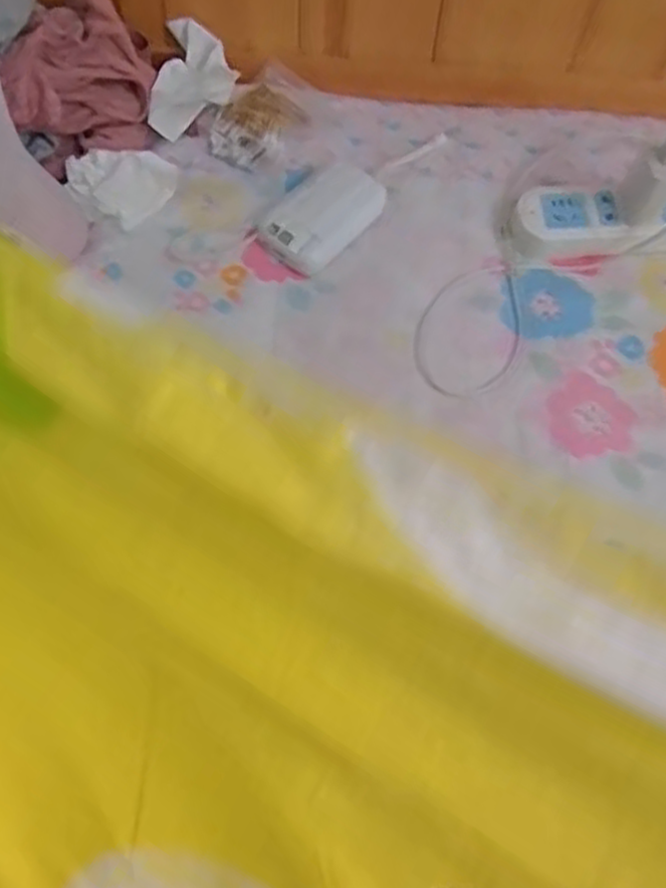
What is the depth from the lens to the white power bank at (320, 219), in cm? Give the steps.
Edges: (279, 257), (366, 172)
Physical size parallel to the image plane ~ 9.8 cm
Apparent size = sqrt((366 - 279)**2 + (257 - 172)**2) = 122 px
Focal length ~ 780 px
Depth = focal length * physical size / apparent size = 780 * 9.8 / 122 = 62.7 cm
